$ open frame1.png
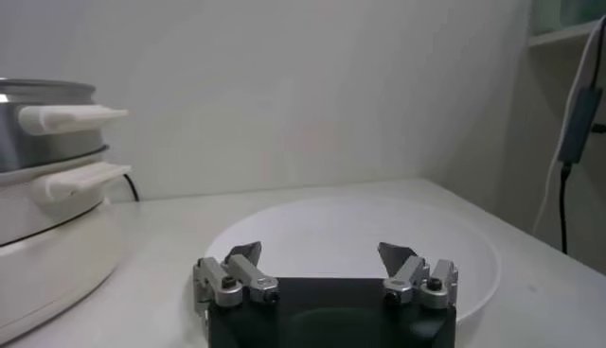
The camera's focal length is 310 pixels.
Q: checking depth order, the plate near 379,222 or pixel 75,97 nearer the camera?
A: Pixel 75,97
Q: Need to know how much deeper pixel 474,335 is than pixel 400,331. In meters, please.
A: 0.124m
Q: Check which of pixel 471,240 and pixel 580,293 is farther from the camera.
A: Pixel 471,240
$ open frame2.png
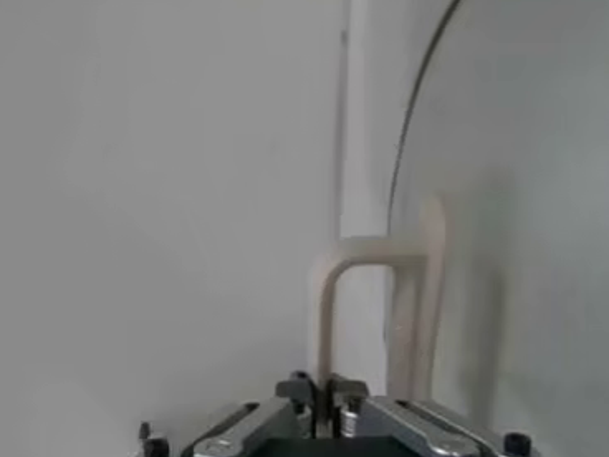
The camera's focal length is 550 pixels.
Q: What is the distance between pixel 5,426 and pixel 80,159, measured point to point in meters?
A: 0.317m
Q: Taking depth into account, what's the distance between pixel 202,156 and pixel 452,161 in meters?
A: 0.331m
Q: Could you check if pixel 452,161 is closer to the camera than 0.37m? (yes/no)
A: Yes
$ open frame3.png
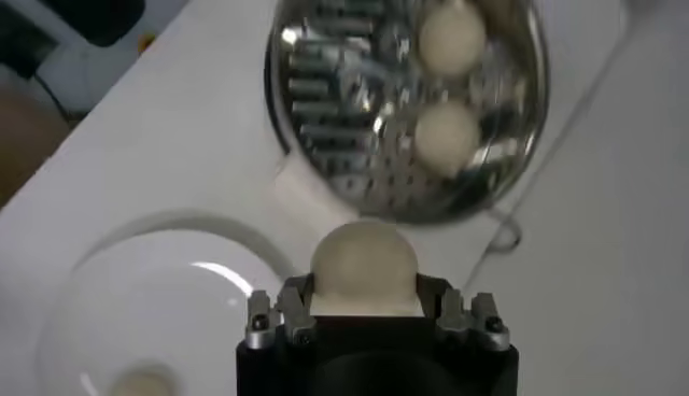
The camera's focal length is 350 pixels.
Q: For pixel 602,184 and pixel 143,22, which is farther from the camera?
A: Pixel 143,22
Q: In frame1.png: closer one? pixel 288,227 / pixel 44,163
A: Pixel 44,163
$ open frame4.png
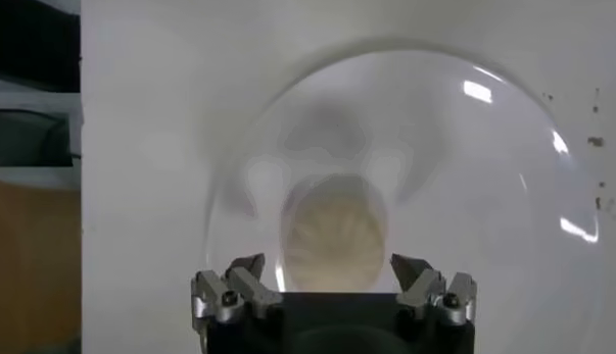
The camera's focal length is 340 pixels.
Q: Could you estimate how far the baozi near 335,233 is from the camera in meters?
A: 0.270m
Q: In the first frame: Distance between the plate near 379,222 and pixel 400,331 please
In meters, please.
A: 0.339m
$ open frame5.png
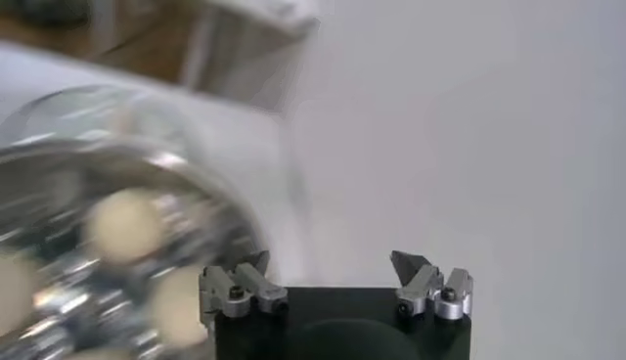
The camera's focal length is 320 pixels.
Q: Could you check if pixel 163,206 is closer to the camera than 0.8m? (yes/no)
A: Yes
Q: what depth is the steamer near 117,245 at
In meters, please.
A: 0.324m
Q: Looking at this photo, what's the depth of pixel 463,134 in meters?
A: 0.377m
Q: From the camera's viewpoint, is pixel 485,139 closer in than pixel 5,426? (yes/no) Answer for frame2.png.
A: Yes
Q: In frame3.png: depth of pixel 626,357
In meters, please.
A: 0.512m
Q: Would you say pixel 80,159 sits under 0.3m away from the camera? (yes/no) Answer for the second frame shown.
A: No
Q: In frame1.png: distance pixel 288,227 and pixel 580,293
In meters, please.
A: 0.325m
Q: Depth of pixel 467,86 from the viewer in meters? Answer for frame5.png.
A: 0.382m
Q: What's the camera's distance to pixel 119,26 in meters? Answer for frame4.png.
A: 0.267m
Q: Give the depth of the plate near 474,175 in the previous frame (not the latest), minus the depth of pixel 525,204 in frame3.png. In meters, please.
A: -0.364m
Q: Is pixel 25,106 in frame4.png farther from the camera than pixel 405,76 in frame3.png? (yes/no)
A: Yes
